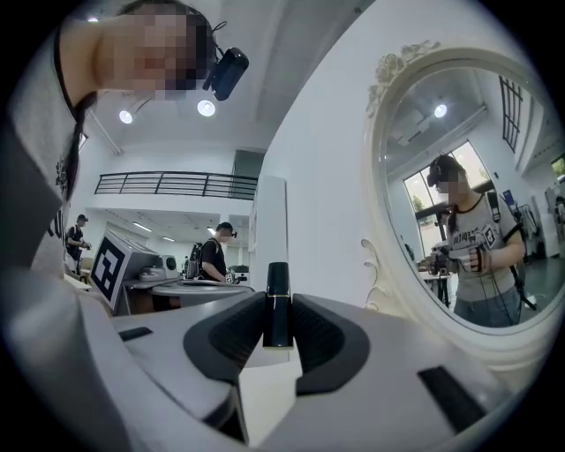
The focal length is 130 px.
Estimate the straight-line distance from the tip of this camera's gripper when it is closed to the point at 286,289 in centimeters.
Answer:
1.1

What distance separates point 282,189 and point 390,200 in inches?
38.34

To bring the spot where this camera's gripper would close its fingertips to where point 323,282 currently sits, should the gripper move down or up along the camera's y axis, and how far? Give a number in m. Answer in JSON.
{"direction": "down", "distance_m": 0.196}

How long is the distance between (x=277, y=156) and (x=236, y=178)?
99.68 inches

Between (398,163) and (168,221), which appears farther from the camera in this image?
(168,221)

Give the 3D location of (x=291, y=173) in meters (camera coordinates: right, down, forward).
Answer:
(0.075, -0.430, 1.074)

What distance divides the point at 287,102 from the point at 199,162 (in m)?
3.225

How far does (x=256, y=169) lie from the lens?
411.3 cm

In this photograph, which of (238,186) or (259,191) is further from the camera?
(238,186)

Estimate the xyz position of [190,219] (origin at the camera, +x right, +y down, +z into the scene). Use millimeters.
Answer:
(-2798, -164, 3569)

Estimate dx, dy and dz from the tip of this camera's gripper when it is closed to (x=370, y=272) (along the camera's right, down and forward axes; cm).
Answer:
(23.9, 7.3, 20.0)

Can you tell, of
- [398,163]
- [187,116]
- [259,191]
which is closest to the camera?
[398,163]

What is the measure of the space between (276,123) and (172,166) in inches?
141.07

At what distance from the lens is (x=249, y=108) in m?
3.060

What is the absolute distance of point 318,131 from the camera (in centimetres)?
66.2

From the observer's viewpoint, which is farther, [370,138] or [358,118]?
[358,118]

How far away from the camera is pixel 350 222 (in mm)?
415

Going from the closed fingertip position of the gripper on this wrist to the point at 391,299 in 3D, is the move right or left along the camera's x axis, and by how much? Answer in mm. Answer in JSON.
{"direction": "right", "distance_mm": 251}

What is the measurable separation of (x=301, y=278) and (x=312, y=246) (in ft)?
0.737

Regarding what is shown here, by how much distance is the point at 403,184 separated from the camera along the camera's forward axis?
248 millimetres

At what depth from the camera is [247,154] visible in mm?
4237

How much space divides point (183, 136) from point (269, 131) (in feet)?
9.362

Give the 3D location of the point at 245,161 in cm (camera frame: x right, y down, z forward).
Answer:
(-123.5, -210.3, 414.2)

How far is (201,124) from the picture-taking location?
10.407 ft

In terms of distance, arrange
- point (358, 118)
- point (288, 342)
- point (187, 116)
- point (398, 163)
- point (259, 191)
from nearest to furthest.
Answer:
point (288, 342) → point (398, 163) → point (358, 118) → point (259, 191) → point (187, 116)

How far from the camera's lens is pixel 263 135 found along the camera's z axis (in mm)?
3843

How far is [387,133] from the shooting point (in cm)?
25.1
